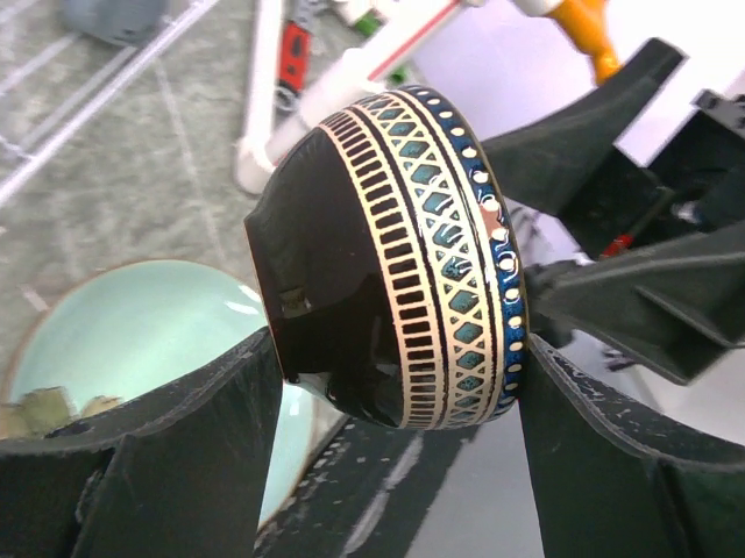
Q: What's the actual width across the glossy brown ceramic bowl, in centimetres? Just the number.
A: 6.7
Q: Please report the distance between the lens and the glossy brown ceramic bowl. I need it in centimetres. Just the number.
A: 11.5
